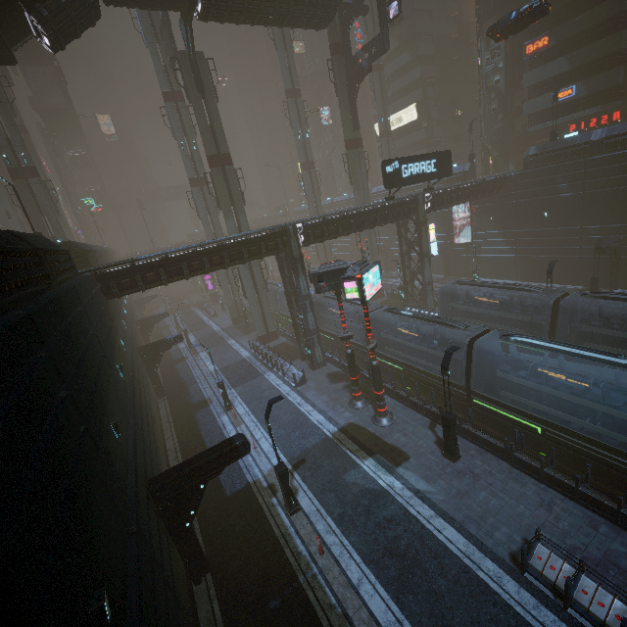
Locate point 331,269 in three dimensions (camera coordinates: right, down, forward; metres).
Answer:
(1.03, -2.47, 17.77)

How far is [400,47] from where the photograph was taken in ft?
174

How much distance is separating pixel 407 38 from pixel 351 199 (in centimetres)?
2558

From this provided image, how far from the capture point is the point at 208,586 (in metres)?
12.1

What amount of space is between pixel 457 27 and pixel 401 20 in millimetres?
17132

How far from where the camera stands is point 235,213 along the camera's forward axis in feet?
99.5

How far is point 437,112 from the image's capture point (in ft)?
176

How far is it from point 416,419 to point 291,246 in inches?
571

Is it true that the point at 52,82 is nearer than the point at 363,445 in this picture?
No

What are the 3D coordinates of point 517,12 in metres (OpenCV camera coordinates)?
(16.53, -24.38, 25.38)

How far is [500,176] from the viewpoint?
33.4 meters

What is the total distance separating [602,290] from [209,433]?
36837 mm

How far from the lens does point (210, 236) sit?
3956cm

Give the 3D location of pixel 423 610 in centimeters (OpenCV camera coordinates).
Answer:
(352, 950, 1002)

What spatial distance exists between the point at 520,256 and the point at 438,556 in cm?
3421

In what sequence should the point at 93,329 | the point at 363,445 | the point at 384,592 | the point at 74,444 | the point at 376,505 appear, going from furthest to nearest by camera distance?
1. the point at 363,445
2. the point at 376,505
3. the point at 93,329
4. the point at 384,592
5. the point at 74,444

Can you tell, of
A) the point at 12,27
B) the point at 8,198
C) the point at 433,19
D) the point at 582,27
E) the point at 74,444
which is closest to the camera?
the point at 74,444

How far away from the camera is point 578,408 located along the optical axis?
14828 millimetres

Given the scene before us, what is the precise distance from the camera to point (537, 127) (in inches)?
1502

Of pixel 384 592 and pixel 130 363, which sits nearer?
pixel 384 592

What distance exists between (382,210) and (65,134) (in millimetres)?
76221

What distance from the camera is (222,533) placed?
553 inches

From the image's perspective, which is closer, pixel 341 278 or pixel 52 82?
pixel 341 278
